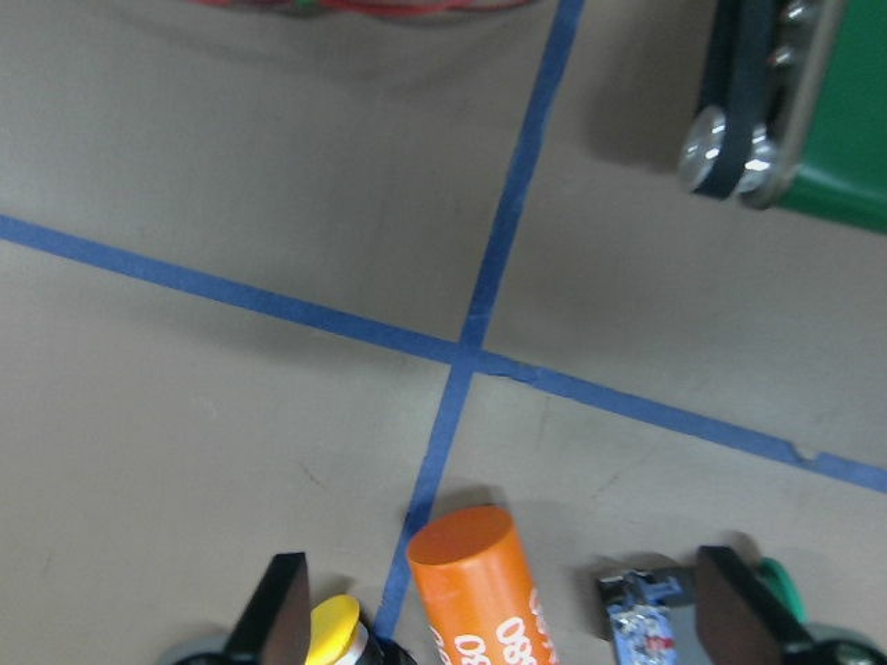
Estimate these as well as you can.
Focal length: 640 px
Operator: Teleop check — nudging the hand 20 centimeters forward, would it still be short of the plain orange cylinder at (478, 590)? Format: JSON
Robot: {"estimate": false}
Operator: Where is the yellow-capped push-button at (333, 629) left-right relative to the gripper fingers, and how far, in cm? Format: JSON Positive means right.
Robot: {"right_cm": -6.0}
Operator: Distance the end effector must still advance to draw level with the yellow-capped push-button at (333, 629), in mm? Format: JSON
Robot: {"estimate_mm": 99}
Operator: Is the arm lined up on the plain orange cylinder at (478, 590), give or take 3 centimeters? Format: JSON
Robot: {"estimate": false}
